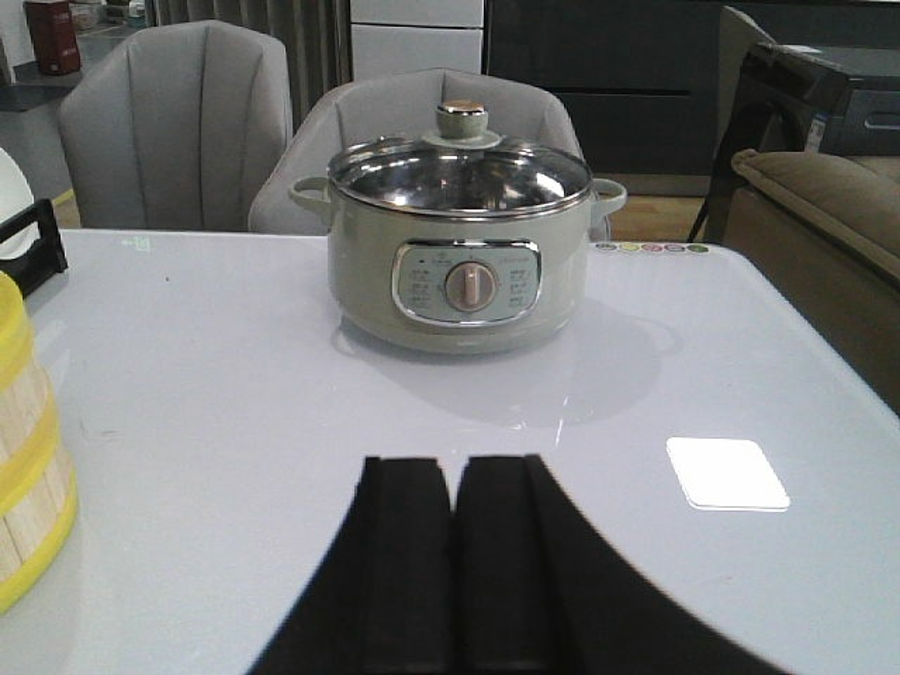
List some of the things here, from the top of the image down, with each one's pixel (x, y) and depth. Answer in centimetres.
- black appliance: [834, 100]; 163.9 cm
- gray upholstered chair: [353, 113]; 95.0 cm
- gray upholstered chair: [180, 125]; 141.1 cm
- brown cushion: [852, 203]; 127.5 cm
- brown sofa: [823, 229]; 132.0 cm
- white square coaster: [713, 474]; 48.4 cm

